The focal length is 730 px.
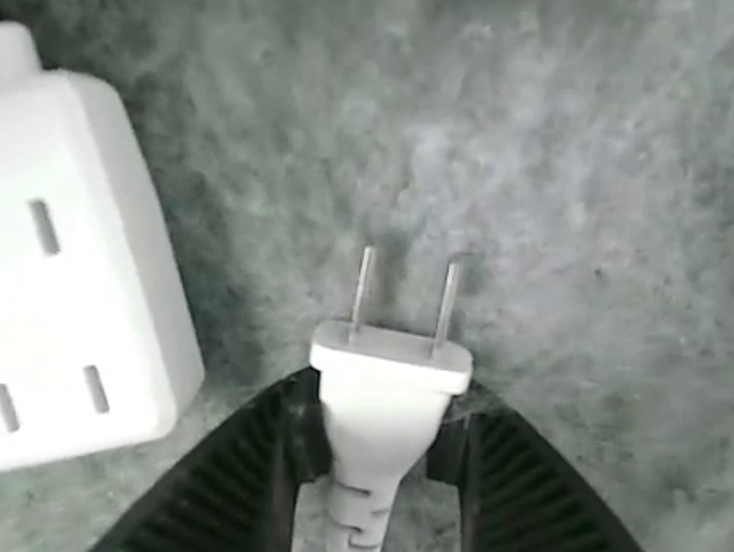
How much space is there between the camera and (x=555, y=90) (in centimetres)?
11.8

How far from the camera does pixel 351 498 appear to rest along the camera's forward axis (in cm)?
12.4

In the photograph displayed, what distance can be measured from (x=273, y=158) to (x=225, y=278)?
2.2 centimetres

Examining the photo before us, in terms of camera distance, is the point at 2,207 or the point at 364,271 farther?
the point at 364,271

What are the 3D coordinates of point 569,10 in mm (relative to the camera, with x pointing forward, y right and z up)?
(115, 32, 43)

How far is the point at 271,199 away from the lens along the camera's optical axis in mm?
122

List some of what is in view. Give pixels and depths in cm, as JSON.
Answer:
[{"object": "white two-prong plug", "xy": [387, 379], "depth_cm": 11.4}, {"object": "white outlet block", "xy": [34, 265], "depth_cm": 10.4}]

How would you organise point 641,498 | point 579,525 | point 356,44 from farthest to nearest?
1. point 641,498
2. point 356,44
3. point 579,525

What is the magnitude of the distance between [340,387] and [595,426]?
0.171ft

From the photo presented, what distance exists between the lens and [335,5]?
11.4 cm

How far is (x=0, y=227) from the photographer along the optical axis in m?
0.102

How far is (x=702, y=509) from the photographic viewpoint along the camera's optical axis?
14.1 centimetres

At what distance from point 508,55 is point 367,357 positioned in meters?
0.054

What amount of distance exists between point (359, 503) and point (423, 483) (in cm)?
1.8

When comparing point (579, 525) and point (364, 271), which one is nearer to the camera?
point (579, 525)

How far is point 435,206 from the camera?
0.123m

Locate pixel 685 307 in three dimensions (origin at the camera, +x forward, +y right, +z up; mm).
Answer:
(129, 57, -6)

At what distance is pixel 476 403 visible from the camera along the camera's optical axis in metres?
0.122
